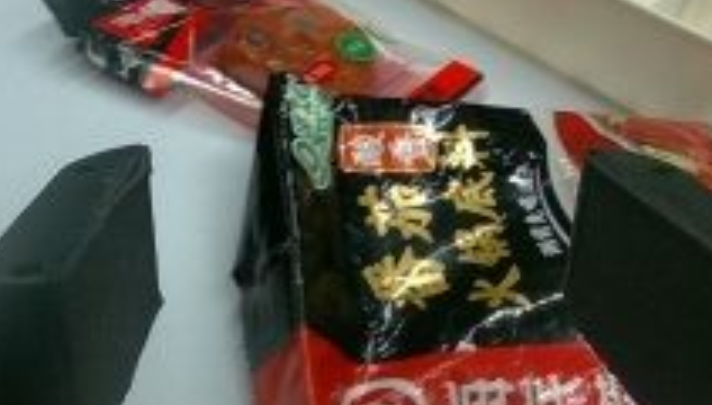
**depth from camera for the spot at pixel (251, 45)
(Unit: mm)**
Close to 286mm.

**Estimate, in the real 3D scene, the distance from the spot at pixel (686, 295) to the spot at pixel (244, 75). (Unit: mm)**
I'd say 219mm.

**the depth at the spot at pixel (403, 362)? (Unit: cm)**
Maybe 20.1cm.

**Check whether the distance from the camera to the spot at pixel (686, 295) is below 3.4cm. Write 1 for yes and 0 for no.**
0

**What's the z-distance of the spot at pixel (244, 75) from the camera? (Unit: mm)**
279mm from the camera.

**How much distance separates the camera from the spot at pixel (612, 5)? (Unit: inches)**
Approximately 11.5in.

